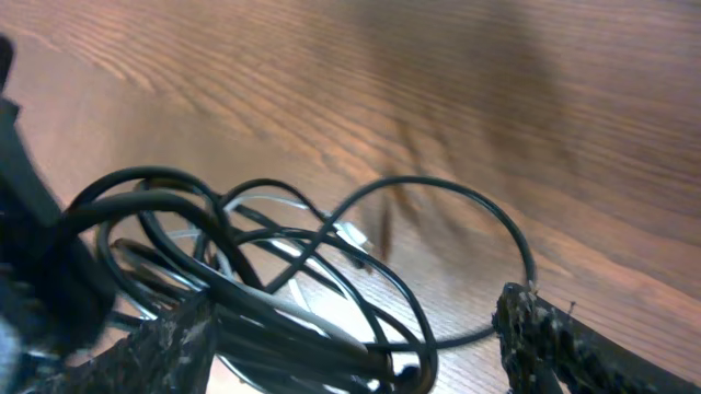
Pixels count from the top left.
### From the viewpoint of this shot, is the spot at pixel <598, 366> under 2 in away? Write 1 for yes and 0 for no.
0

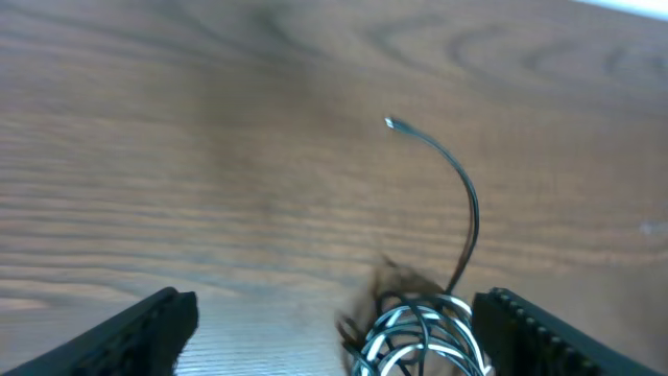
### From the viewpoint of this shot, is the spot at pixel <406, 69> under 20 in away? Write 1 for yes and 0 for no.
1

